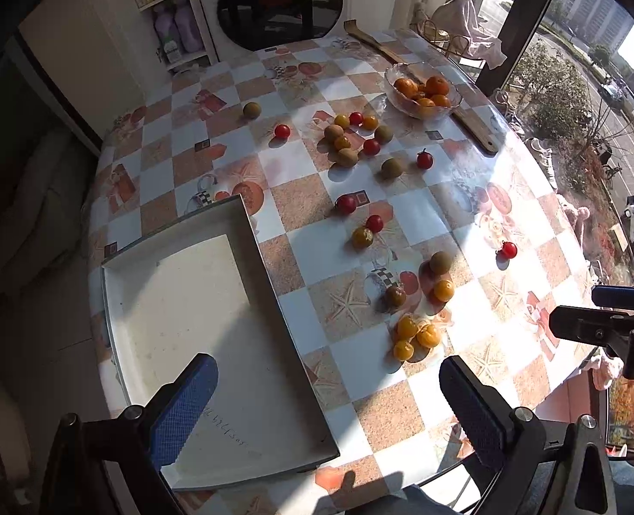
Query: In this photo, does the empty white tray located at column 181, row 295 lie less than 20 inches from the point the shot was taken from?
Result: yep
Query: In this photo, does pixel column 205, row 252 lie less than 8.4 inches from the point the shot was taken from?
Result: nope
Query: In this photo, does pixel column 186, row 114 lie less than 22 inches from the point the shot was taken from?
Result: yep
